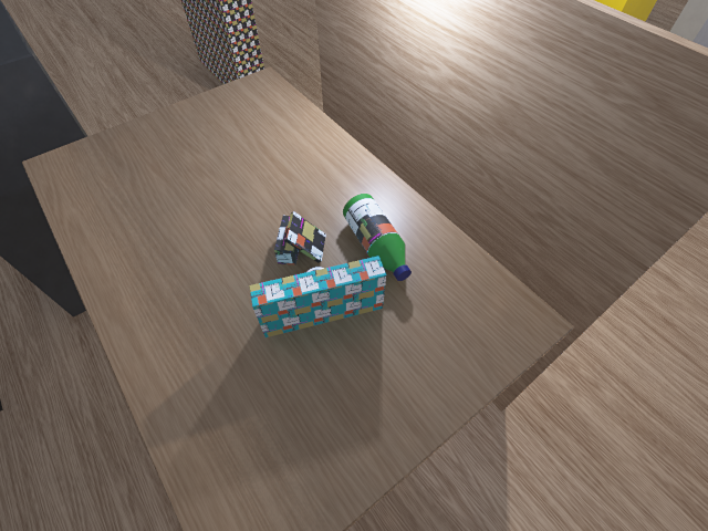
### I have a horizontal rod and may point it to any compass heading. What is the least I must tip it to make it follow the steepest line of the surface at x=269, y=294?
0 deg

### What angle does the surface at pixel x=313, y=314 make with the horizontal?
90 deg

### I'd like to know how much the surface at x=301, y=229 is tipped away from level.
47 deg

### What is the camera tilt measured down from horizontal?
55 deg

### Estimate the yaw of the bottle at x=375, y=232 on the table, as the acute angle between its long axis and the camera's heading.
26 deg

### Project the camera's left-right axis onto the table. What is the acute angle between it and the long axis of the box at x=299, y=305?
16 deg

